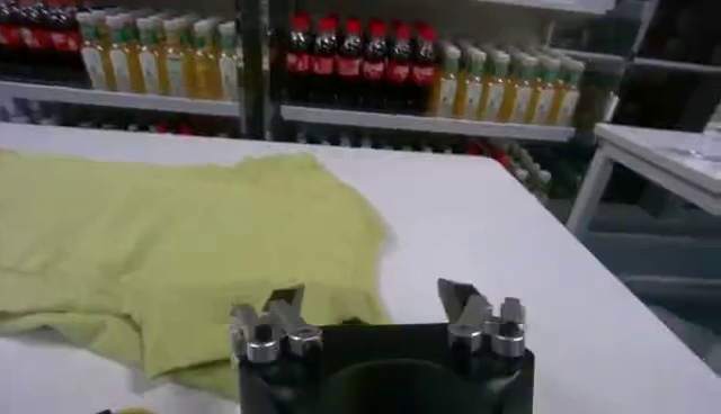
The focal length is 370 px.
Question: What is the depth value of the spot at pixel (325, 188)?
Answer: Depth: 473 millimeters.

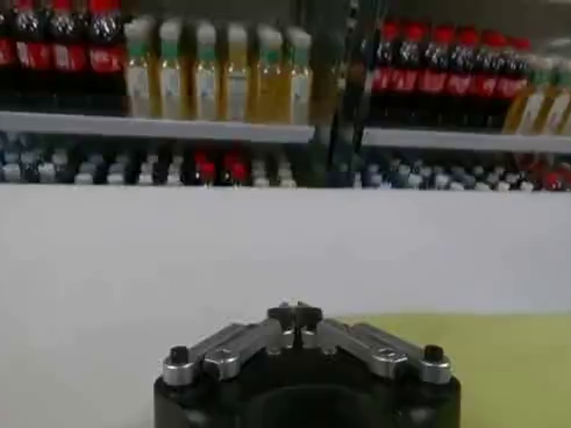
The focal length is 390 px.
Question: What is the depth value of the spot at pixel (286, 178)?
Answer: Depth: 1025 millimeters.

